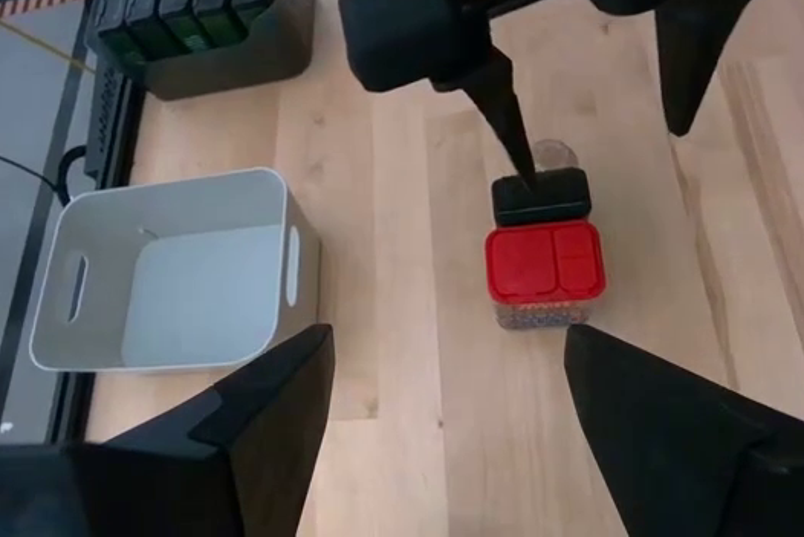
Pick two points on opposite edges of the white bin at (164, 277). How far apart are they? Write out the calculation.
Actual size ≈ 15.2 cm
Edge pixels: (167, 182), (175, 368)
Apparent size = sqrt((175 - 167)^2 + (368 - 182)^2) = 186 px
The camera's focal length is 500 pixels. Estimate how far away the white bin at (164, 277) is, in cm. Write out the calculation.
Distance = focal length * actual size / apparent size = 500 * 15.2 / 186 = 40.9 cm
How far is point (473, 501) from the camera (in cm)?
32.4
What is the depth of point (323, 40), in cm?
49.0
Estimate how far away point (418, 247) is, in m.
0.394
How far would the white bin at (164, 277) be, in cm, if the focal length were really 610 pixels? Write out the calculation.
Distance = focal length * actual size / apparent size = 610 * 15.2 / 186 = 49.8 cm
